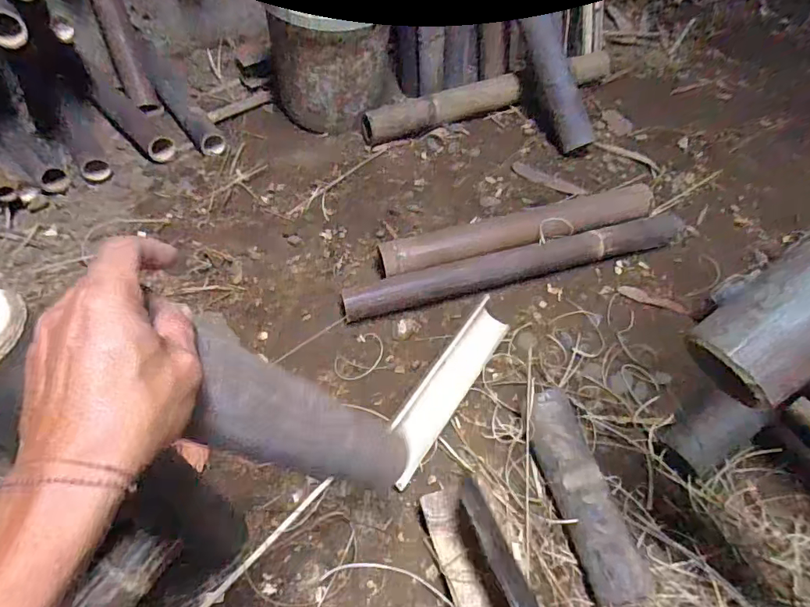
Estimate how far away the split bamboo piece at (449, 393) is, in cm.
76.8
